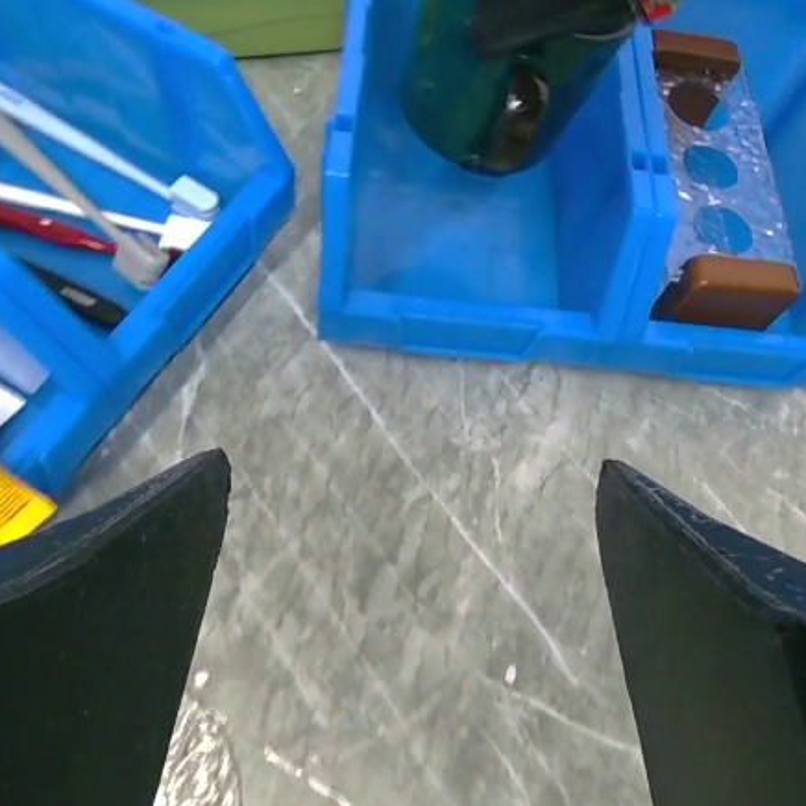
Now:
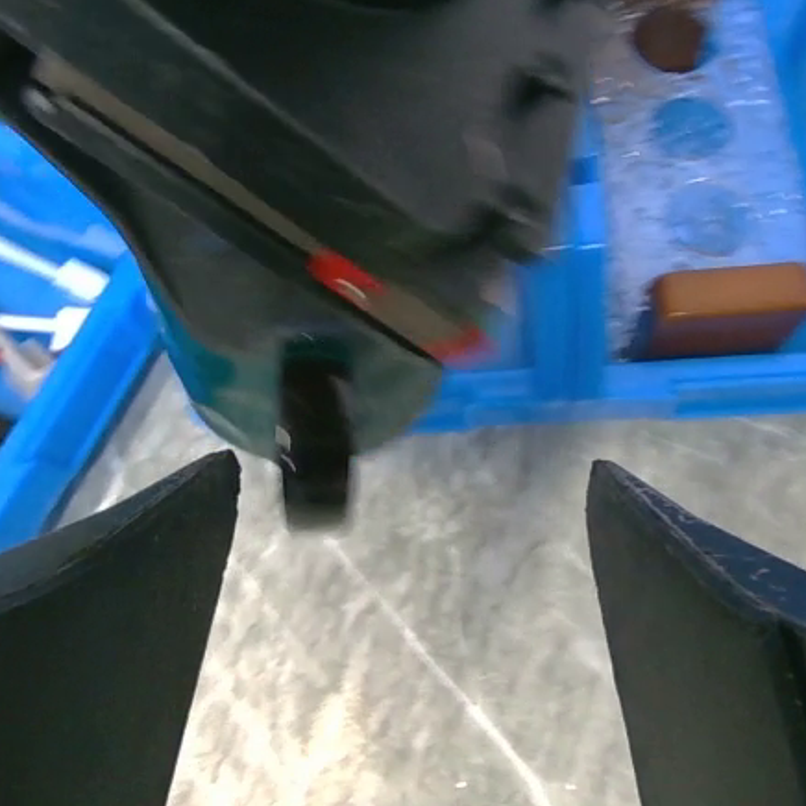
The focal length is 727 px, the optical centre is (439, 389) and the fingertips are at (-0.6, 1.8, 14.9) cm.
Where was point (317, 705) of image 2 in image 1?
[374, 571]
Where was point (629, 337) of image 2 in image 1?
[657, 306]
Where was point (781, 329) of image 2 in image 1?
[770, 312]
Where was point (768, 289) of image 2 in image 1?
[768, 277]
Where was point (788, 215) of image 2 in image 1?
[774, 236]
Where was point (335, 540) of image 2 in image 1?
[396, 441]
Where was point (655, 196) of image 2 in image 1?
[685, 206]
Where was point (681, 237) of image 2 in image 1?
[703, 238]
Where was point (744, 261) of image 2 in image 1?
[749, 257]
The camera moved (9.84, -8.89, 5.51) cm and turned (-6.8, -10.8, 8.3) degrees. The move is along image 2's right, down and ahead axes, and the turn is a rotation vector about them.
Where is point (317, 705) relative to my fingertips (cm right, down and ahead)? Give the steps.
Same point in image 1: (374, 571)
Lens distortion: small
Corrected for the turn = (374, 571) rotated by (6.8, 10.8, -8.3) degrees = (531, 480)
Parallax in y = 480 - 705 = -225 px
Pixels from centre = 480 - 389 = 91 px
Depth = (focal length * move down - pixels from centre * move ahead) / parallax = (727 * (-8.89) - 91 * 5.51) / (-225) = (-6463.03 - 501.41) / (-225) = -6964.44 / (-225) = 31.0 cm
Right of the camera ≈ -5.2 cm
Down from the camera ≈ 13.6 cm
Offset = (right, down, depth) - fingertips = (-5.2, 13.6, 31.0) - (-0.6, 1.8, 14.9) = (-4.6, 11.8, 16.1) cm
If I closed now, would that point be between the fingertips? no
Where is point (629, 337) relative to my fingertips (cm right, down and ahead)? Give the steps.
Same point in image 1: (657, 306)
Lens distortion: small
Corrected for the turn = (657, 306) rotated by (6.8, 10.8, -8.3) degrees = (802, 162)
Parallax in y = 162 - 337 = -175 px
Pixels from centre = 162 - 389 = -227 px
Depth = (focal length * move down - pixels from centre * move ahead) / parallax = (727 * (-8.89) - (-227) * 5.51) / (-175) = (-6463.03 - (-1250.77)) / (-175) = -5212.26 / (-175) = 29.8 cm
Right of the camera = (x - centre x) * depth / focal length = (629 - 439) * 29.8 / 727 = 7.8 cm
Down from the camera = (y - centre y) * depth / focal length = (337 - 389) * 29.8 / 727 = -2.1 cm
Offset = (right, down, depth) - fingertips = (7.8, -2.1, 29.8) - (-0.6, 1.8, 14.9) = (8.4, -3.9, 14.9) cm
If I closed now, would that point be between the fingertips? no
